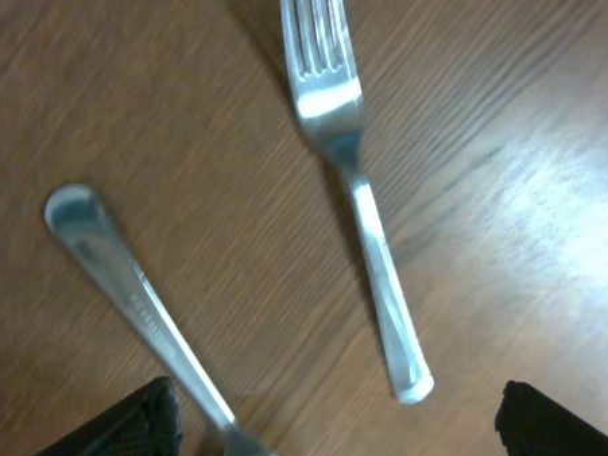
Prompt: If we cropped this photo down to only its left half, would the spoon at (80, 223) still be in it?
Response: yes

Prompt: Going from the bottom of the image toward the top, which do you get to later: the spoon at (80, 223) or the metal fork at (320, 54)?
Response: the metal fork

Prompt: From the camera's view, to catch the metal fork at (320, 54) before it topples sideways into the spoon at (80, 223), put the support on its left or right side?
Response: left

